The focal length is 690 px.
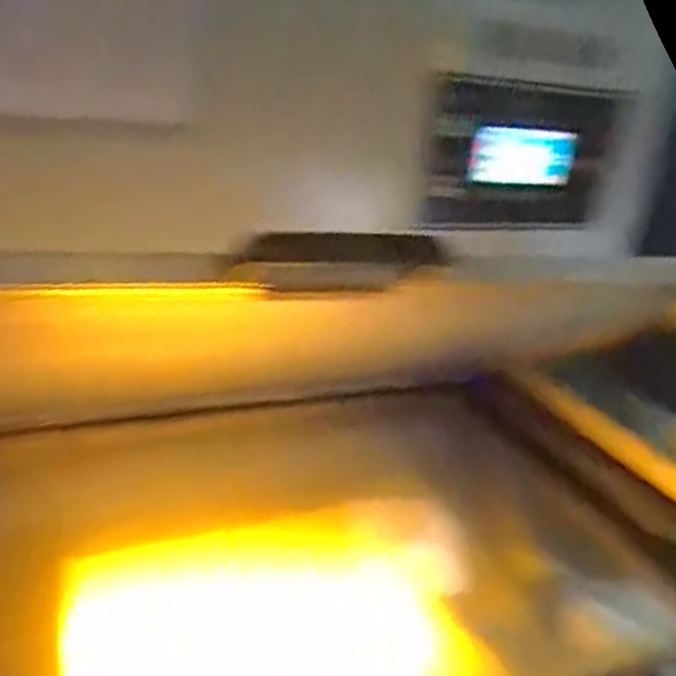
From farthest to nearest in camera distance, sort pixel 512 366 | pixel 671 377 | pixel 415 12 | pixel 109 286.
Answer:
pixel 671 377
pixel 512 366
pixel 415 12
pixel 109 286

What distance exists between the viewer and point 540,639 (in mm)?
1251

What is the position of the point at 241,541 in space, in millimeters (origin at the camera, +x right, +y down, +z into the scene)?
(-178, 377, 1272)

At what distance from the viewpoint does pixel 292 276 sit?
57.0cm

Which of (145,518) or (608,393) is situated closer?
(145,518)

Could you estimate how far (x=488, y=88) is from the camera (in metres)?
1.104

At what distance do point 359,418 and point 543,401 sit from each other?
0.401m

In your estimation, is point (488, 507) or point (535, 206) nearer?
point (535, 206)

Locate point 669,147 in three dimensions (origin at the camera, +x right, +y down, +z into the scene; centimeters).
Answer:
(71.8, -41.2, 148.8)

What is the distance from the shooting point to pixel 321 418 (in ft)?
4.813

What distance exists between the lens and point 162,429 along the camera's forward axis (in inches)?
53.78

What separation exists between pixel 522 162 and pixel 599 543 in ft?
2.586

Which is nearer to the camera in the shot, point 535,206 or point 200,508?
point 535,206

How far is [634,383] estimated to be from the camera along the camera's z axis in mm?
1623

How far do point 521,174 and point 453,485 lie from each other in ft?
2.268

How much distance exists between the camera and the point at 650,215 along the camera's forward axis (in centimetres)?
155.2

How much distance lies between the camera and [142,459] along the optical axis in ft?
4.469

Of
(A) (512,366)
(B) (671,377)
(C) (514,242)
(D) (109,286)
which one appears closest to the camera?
(D) (109,286)

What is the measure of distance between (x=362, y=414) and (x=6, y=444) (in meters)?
0.697

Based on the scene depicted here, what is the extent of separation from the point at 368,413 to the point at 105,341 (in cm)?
73.1

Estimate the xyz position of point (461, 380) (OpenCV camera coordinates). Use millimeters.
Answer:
(268, 93, 1493)

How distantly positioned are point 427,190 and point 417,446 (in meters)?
0.604

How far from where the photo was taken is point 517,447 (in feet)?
4.933
